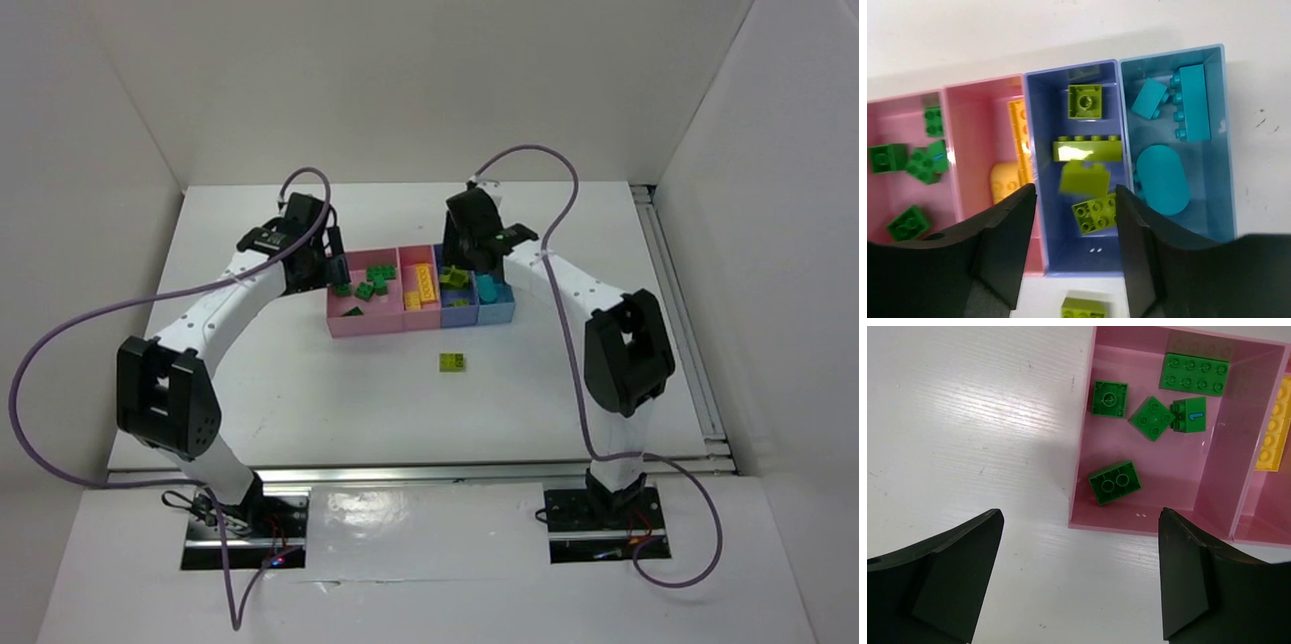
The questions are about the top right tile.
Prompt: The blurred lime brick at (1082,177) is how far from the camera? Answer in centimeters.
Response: 18.6

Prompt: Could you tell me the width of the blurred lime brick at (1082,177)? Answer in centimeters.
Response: 2.2

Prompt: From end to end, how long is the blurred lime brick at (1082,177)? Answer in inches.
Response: 1.4

